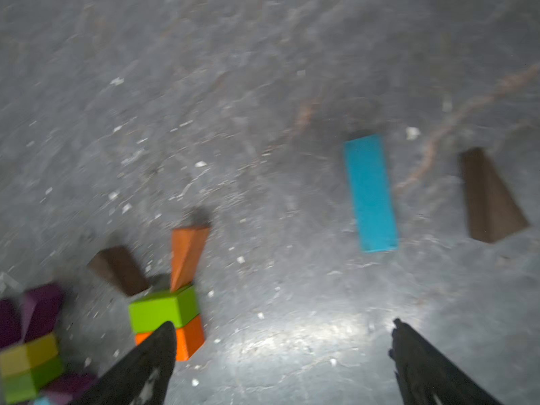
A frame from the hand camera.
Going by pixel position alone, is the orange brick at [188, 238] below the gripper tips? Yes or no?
No.

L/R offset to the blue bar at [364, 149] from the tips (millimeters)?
That's 63 millimeters to the right.

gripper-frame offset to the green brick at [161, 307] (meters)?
The hand-frame displacement from the fingertips to the green brick at [161, 307] is 0.127 meters to the left, 0.099 meters down and 0.095 meters forward.

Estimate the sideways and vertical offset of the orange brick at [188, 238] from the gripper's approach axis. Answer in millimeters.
Aligning the claw with the orange brick at [188, 238] in the gripper's frame takes 98 millimeters to the left and 38 millimeters down.

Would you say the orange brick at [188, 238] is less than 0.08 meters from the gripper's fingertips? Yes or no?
No

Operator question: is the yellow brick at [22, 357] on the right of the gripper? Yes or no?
No

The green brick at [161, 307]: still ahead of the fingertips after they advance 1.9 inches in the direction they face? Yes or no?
Yes

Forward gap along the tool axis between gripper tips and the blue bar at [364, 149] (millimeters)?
131 millimeters in the pointing direction.

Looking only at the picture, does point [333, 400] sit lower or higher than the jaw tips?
In the picture, point [333, 400] appears lower than the jaw tips.

